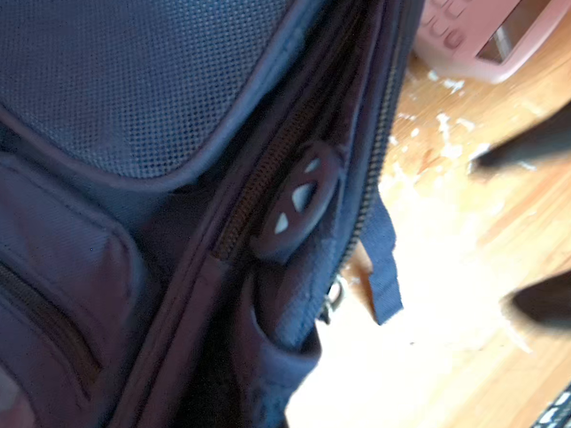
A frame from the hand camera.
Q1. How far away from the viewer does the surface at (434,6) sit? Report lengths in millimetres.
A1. about 270 mm

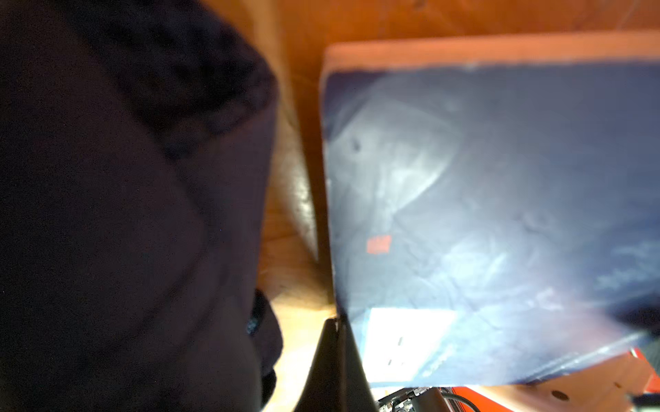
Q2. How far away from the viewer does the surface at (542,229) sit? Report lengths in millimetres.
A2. about 60 mm

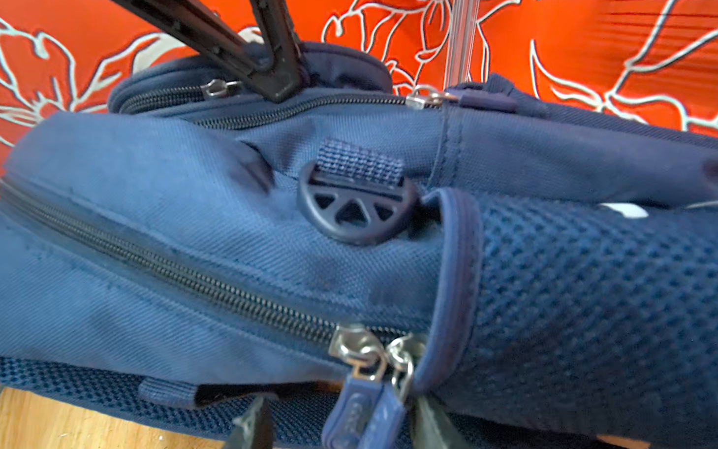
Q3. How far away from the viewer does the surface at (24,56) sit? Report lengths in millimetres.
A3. about 442 mm

